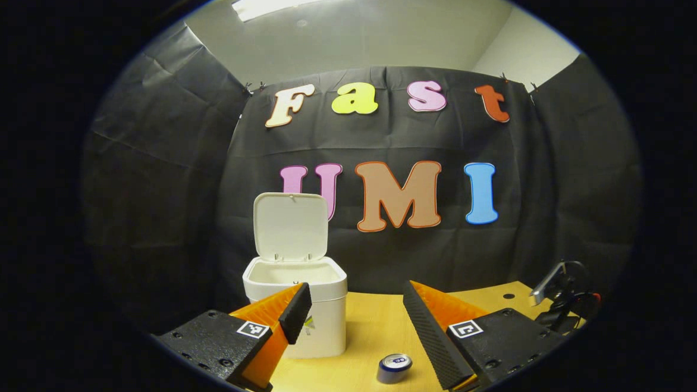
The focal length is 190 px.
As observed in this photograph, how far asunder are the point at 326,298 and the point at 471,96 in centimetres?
101.2

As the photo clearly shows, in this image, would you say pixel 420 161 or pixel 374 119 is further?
pixel 374 119

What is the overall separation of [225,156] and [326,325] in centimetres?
106.6

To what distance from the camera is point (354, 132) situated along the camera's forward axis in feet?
2.535

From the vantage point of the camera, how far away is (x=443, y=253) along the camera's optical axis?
645mm

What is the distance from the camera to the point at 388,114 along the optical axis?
748 mm

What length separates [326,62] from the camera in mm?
1611

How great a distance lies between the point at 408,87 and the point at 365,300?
3.534 feet

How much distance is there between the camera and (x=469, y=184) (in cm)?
61.8

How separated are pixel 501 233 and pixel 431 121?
0.608 metres

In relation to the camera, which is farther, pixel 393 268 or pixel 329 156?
pixel 329 156

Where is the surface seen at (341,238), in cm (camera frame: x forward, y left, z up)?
(73.9, 3.1, -19.6)

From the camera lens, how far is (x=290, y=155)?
0.831m

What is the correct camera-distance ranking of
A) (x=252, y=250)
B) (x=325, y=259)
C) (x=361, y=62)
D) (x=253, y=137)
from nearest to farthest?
(x=325, y=259), (x=252, y=250), (x=253, y=137), (x=361, y=62)

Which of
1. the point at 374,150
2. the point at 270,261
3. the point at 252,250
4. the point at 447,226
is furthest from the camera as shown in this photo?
the point at 252,250

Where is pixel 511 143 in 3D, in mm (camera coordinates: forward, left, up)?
(546, -689, 255)

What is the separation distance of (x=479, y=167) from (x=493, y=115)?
32.2cm

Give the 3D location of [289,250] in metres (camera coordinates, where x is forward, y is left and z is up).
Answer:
(0.433, 0.148, -0.153)

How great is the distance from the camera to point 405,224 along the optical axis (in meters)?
0.689

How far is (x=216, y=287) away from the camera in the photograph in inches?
29.26

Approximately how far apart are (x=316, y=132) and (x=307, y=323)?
0.817 m

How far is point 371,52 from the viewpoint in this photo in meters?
1.538

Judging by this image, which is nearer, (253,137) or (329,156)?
(329,156)
